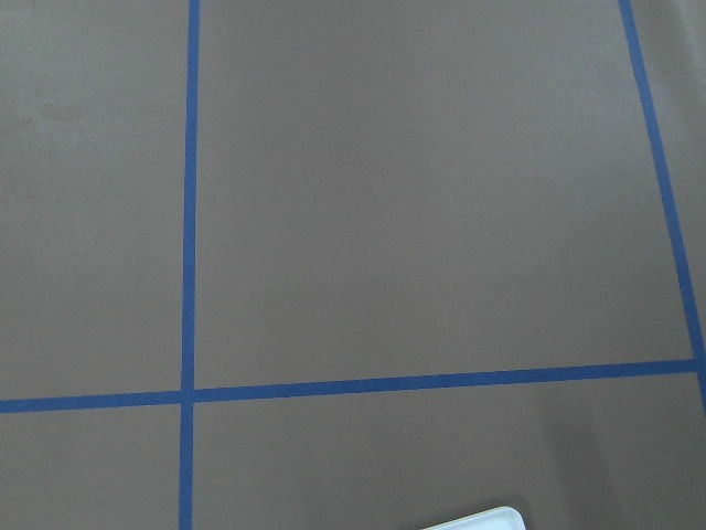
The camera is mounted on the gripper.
> Depth estimate for the spot at (626, 163), please.
roughly 43.6 cm
> Find out if the spot at (591, 130) is farther than 32 cm from the camera
Reply YES or NO.
YES
> How far does the spot at (81, 247) sit from the spot at (591, 130)?
roughly 44.8 cm
> I need the actual distance from the spot at (686, 493) to the spot at (211, 215), not the on-screen one.
roughly 42.7 cm
> For this photo, is the spot at (686, 493) or the spot at (580, 97) closer to the camera?
the spot at (686, 493)
> Let me know the depth of the spot at (211, 215).
roughly 43.6 cm
